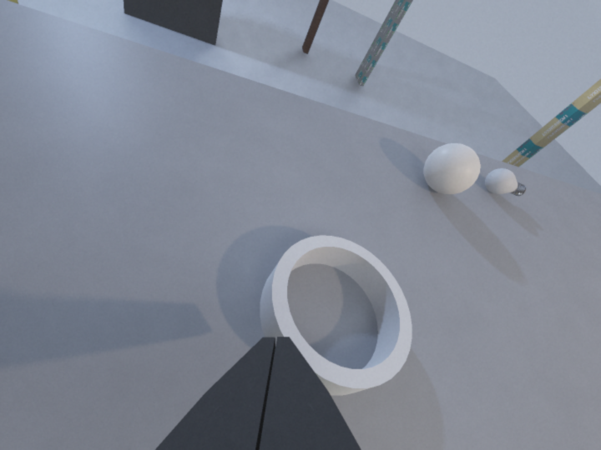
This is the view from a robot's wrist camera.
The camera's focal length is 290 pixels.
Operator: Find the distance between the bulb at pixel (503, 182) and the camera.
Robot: 14.8 in
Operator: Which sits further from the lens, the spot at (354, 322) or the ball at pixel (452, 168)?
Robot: the ball at pixel (452, 168)
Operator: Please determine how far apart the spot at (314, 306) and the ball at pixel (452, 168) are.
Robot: 8.6 in
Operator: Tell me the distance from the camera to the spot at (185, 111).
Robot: 10.1 in
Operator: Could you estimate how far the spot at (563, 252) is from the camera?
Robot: 14.9 in
